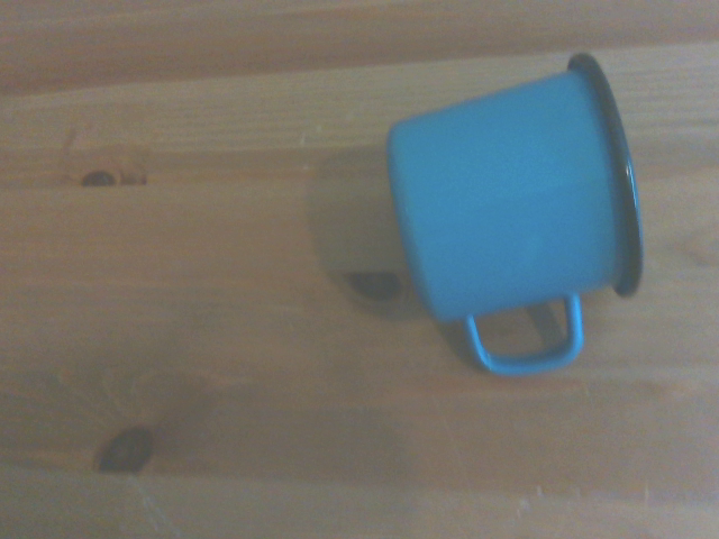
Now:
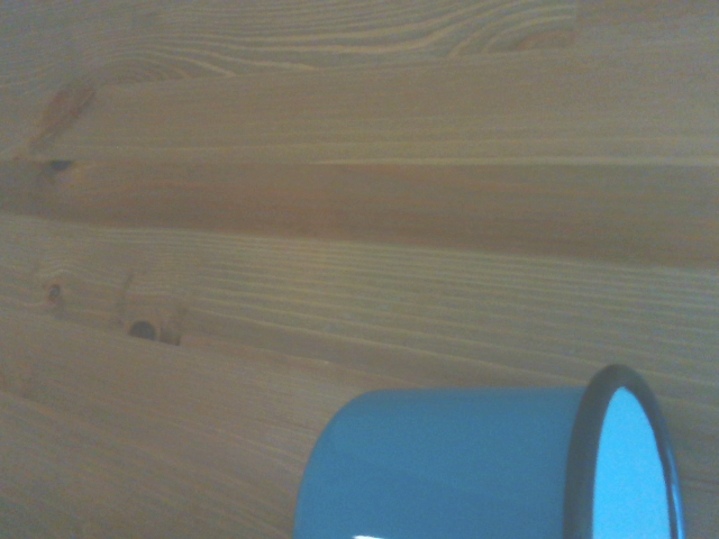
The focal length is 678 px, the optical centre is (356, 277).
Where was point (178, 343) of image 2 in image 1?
[144, 181]
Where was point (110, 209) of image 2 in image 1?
[31, 81]
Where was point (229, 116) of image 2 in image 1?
out of view
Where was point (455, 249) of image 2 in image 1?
[404, 65]
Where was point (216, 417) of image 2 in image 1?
[202, 232]
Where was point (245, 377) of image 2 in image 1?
[227, 194]
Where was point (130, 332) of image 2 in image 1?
[83, 184]
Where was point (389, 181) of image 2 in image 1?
[337, 24]
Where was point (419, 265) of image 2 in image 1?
[377, 80]
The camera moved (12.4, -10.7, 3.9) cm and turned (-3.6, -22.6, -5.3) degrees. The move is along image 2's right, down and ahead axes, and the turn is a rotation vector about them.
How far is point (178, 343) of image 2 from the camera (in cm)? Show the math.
In image 1: (144, 181)
Lens distortion: small
Corrected for the turn = (144, 181) rotated by (3.6, 22.6, 5.3) degrees = (428, 135)
Parallax in x = 428 − 178 = 250 px
Pixels from centre = 428 − 356 = 72 px
Depth = (focal length × move right − pixels from centre × move ahead) / parallax = (678 × 12.4 − 72 × 3.9) / 250 = (8407.2 − 280.8) / 250 = 8126.4 / 250 = 32.5 cm
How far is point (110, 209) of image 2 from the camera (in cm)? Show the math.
In image 1: (31, 81)
Lens distortion: small
Corrected for the turn = (31, 81) rotated by (3.6, 22.6, 5.3) degrees = (336, 39)
Parallax in x = 336 − 110 = 226 px
Pixels from centre = 336 − 356 = -20 px
Depth = (focal length × move right − pixels from centre × move ahead) / parallax = (678 × 12.4 − (-20) × 3.9) / 226 = (8407.2 − (-78)) / 226 = 8485.2 / 226 = 37.5 cm
